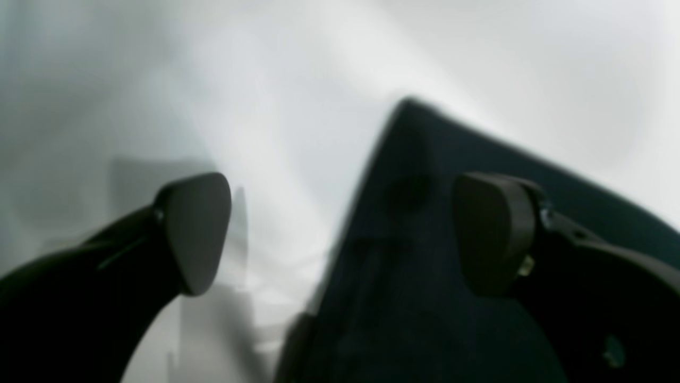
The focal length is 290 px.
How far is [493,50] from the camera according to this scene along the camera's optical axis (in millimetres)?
170

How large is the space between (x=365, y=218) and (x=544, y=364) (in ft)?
0.44

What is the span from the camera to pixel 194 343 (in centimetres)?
16.4

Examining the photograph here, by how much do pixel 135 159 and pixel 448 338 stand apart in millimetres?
207

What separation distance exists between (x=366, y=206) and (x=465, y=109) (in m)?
0.08

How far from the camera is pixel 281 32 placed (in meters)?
0.17

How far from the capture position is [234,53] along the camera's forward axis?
0.540ft

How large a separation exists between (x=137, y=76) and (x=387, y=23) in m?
0.15

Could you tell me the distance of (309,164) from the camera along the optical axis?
0.17 meters

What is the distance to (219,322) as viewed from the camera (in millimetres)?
165

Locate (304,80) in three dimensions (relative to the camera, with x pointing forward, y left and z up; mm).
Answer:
(166, 24, 66)

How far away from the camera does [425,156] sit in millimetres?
168

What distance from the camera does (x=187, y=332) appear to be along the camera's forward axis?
0.536 ft

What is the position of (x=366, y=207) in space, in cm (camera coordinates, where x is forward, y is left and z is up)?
(16.7, -1.2, -0.7)

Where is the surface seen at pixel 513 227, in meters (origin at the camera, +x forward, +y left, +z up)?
(0.066, -0.038, -0.008)

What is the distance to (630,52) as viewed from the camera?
172mm

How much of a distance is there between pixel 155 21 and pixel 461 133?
7.41 inches

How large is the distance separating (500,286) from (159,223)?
0.280ft
